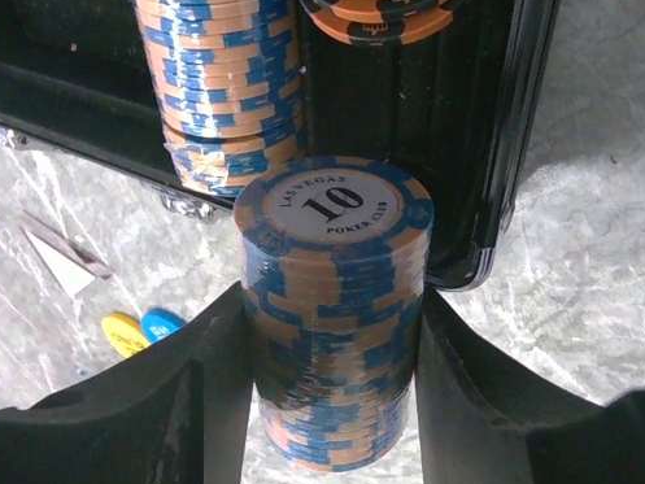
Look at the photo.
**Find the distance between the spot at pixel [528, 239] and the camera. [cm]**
I'd say 16.7 cm.

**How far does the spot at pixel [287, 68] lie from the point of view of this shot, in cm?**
About 13.5 cm.

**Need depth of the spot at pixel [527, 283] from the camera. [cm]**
It's about 17.8 cm away.

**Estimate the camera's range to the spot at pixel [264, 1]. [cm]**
I'd say 12.0 cm.

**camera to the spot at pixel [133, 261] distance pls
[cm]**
It's about 31.4 cm away.

